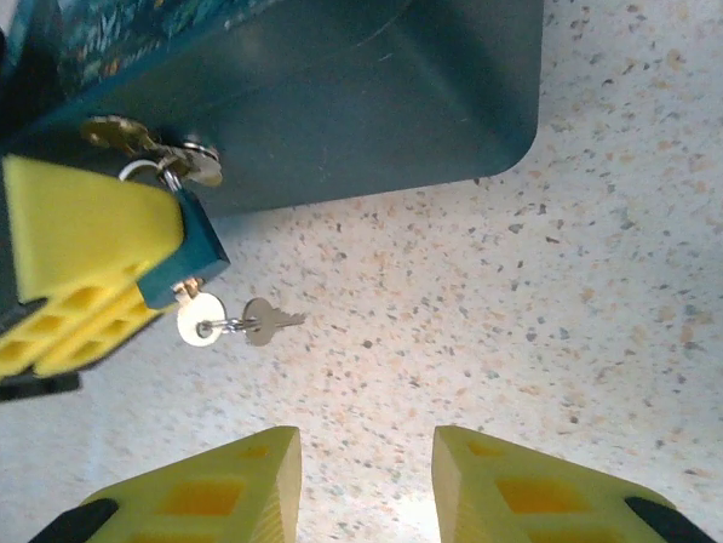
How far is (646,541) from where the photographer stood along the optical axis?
54 millimetres

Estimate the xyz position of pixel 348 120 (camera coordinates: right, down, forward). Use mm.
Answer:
(-3, -34, 106)

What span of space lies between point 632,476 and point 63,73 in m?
0.190

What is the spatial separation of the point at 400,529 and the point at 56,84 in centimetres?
18.1

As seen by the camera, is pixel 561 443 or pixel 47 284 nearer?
pixel 47 284

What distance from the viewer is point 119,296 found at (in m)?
0.127

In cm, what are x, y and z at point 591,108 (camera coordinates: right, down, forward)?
(6.8, -4.8, 14.0)

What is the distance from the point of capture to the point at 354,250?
0.189m

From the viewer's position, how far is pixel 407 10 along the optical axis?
3.00 inches

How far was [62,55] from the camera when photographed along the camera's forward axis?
12.7cm

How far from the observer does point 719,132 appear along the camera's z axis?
0.123 meters

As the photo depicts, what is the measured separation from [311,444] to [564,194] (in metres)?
0.139

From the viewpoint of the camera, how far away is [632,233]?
13.3 centimetres

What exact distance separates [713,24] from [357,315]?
140 millimetres

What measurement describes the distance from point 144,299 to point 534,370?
116 mm

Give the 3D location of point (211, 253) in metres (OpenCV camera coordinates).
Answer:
(-0.039, -0.005, 0.122)

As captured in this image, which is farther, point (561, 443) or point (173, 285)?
point (561, 443)

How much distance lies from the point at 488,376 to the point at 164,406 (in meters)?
0.190

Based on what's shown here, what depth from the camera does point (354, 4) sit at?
74 millimetres

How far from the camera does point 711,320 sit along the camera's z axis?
12.3 cm

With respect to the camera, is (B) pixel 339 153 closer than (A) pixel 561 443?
Yes
